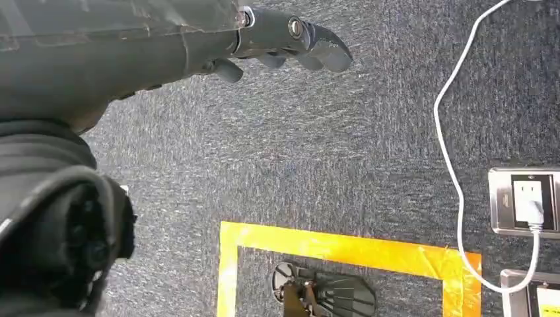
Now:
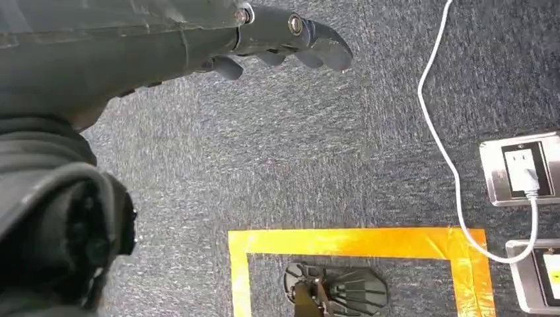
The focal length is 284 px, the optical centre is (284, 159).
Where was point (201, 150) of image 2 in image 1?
[202, 135]
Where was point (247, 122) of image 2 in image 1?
[253, 113]
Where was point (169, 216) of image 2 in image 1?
[162, 198]
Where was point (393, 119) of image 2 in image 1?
[404, 132]
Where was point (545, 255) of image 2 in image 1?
[539, 289]
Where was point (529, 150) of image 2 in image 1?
[539, 183]
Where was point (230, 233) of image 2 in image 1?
[223, 223]
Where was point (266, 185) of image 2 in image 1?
[265, 181]
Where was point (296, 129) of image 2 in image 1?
[303, 127]
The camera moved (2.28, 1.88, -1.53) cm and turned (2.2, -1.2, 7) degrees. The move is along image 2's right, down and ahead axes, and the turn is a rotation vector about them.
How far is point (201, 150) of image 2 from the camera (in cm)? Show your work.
Same point in image 1: (202, 135)
Lens distortion: small
Corrected for the turn = (202, 135) rotated by (-2.2, 1.2, -7) degrees = (207, 156)
Disparity in x = 207 - 201 = 6 px, too small to triangulate
Estimated depth ≈ 84.0 cm
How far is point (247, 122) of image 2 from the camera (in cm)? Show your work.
Same point in image 1: (253, 113)
Lens distortion: small
Corrected for the turn = (253, 113) rotated by (-2.2, 1.2, -7) degrees = (254, 128)
Disparity in x = 254 - 247 = 7 px, too small to triangulate
Estimated depth ≈ 76.2 cm
